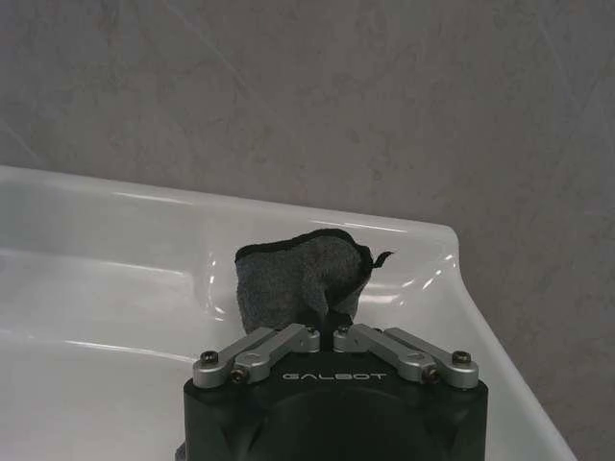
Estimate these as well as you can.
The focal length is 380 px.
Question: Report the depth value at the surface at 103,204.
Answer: The surface at 103,204 sits about 29.8 centimeters away.

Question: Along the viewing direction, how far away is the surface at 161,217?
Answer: Roughly 30.2 centimeters from the viewpoint.

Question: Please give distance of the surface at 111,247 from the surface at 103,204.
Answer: 3.6 centimeters

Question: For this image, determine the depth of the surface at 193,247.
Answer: The camera is 31.1 centimeters from the surface at 193,247.

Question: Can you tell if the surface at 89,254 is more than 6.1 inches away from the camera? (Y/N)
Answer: Y.

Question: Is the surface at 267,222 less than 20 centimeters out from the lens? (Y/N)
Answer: N.

